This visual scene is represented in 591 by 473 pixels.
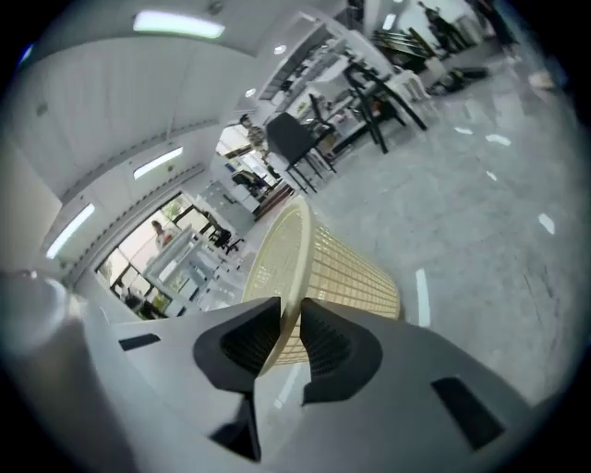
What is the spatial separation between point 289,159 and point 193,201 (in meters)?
4.03

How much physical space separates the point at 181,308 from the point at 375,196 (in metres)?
4.33

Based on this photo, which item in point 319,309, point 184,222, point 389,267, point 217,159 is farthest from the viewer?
point 217,159

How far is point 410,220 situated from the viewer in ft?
1.24

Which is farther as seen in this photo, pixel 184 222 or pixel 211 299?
pixel 184 222

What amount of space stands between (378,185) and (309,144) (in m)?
0.93

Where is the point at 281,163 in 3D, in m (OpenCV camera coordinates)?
(-0.170, -1.048, 2.033)

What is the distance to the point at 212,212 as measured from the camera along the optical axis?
12.435 ft

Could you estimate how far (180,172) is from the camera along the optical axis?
3.43 metres

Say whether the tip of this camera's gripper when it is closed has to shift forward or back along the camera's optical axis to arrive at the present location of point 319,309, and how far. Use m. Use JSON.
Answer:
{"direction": "back", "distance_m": 0.029}

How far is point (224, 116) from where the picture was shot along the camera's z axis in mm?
2834

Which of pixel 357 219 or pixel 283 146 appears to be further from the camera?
pixel 283 146

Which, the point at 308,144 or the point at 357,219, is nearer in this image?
the point at 357,219

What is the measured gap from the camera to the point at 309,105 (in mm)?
1914

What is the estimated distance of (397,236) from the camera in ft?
1.26

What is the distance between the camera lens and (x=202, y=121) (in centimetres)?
253.9

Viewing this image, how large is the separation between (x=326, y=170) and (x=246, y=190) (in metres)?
3.24

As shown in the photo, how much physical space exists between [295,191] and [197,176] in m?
3.61

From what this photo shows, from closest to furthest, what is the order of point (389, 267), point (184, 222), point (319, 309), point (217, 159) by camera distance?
point (319, 309) < point (389, 267) < point (184, 222) < point (217, 159)

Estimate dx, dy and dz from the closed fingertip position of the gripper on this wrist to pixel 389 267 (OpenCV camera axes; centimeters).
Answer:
(27.8, 4.6, 23.4)

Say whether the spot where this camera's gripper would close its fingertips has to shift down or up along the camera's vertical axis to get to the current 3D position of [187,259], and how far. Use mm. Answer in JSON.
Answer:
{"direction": "down", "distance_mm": 265}

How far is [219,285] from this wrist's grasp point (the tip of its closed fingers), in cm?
207.0

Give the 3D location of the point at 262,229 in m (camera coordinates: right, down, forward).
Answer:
(-0.514, -0.043, 2.409)

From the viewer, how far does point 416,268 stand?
10.89 inches

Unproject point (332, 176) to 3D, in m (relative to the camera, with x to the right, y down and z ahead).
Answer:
(0.453, -0.614, 1.471)

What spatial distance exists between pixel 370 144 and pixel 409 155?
89.5 centimetres

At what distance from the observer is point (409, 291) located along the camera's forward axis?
255mm
